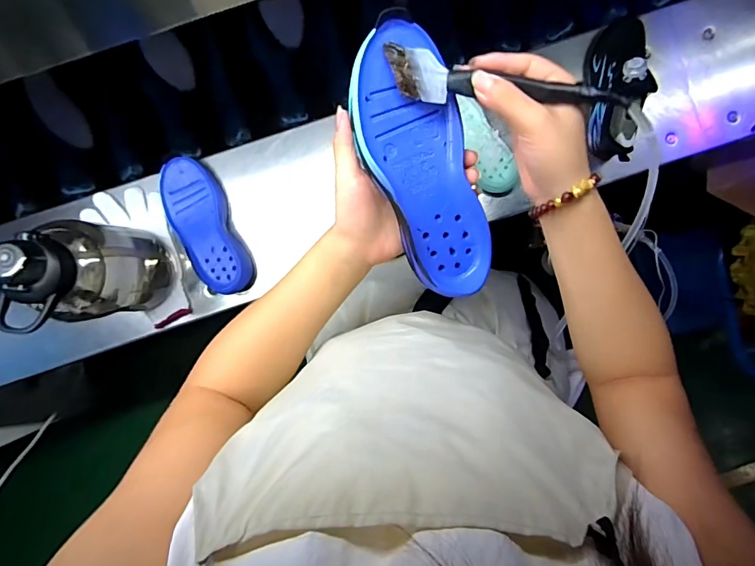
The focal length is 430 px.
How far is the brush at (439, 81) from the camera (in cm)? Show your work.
Edge pixels: (383, 48), (632, 104)
Real size parallel to the image plane ≈ 18.4 cm
Size in pixels = √((632 - 383)² + (104 - 48)²) = 255 px
Depth = focal length · real size / size in pixels = 430 · 18.4 / 255 = 31.0 cm
